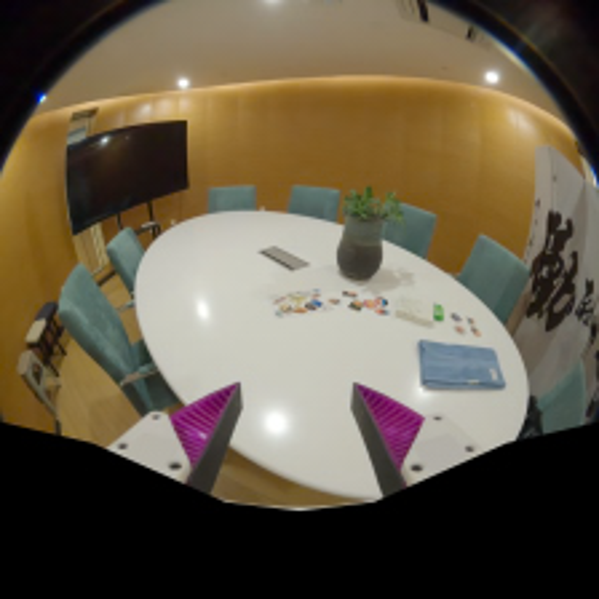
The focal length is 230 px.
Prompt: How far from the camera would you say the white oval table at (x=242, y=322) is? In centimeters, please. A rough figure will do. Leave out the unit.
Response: 77

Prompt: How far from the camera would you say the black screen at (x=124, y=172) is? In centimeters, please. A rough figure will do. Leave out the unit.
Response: 176

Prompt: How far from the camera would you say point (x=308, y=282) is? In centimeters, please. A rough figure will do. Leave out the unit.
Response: 100

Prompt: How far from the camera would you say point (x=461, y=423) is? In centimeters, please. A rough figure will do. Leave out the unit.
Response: 43

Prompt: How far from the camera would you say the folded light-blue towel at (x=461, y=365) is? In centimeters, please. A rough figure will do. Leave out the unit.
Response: 58

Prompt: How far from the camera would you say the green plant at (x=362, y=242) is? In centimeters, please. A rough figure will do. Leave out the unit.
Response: 91

